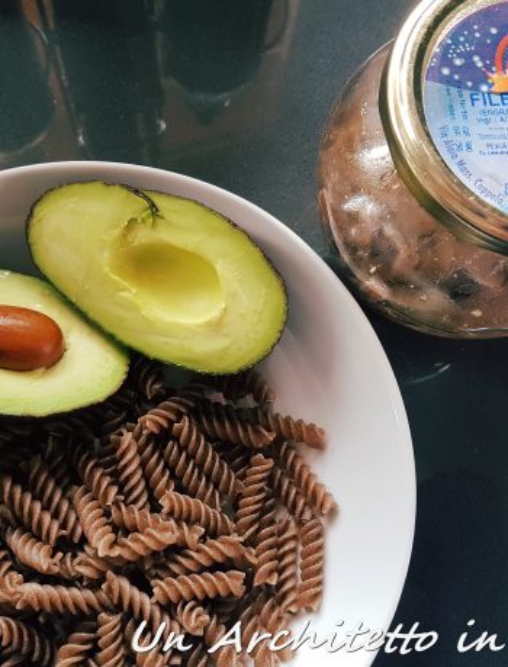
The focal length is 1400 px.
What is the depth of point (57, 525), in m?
0.520
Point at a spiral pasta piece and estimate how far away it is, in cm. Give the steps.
Pixel: (288, 566)
Endpoints: (288, 516), (288, 611)
Span in pixels = 611 - 516 = 95 px
Real span ≈ 3.6 cm
Distance from the camera = focal length × real span / span in pixels = 1400 × 3.6 / 95 = 53.1 cm
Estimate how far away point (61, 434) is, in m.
0.533
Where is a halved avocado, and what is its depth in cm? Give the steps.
Pixel: (161, 274)
Endpoints: (34, 210), (277, 335)
Span in pixels = √((277 - 34)² + (335 - 210)²) = 273 px
Real span ≈ 9.9 cm
Distance from the camera = focal length × real span / span in pixels = 1400 × 9.9 / 273 = 50.8 cm
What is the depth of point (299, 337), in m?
0.561
